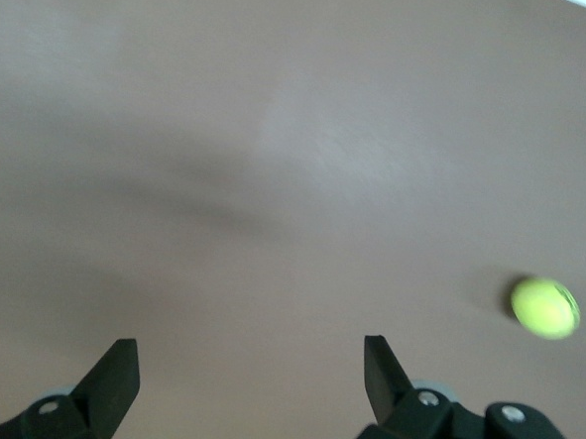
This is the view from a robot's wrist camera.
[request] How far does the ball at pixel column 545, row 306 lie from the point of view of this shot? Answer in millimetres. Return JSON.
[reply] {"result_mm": 451}
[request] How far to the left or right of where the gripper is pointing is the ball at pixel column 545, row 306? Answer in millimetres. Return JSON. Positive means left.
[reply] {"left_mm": -332}
